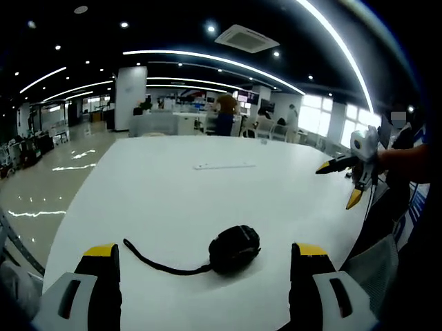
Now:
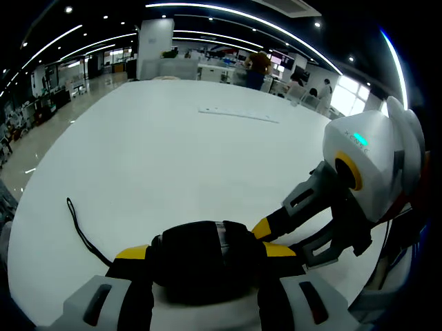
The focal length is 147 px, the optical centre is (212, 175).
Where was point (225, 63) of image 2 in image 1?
[196, 107]
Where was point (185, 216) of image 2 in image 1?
[216, 238]
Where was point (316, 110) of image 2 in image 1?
[286, 139]
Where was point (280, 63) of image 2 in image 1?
[247, 101]
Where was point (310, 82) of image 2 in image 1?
[276, 112]
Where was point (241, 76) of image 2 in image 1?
[212, 120]
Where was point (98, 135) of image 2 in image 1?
[124, 193]
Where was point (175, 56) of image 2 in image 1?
[151, 106]
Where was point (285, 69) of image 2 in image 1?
[252, 105]
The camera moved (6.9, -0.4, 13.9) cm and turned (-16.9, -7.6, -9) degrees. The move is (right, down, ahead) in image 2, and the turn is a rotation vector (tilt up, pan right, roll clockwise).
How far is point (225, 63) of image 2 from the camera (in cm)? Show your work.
Same point in image 1: (196, 107)
Lens distortion: too large to triangulate
Depth by eye ≈ 400.0 cm
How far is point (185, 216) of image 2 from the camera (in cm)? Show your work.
Same point in image 1: (216, 238)
Lens distortion: too large to triangulate
Depth by eye ≈ 17.9 cm
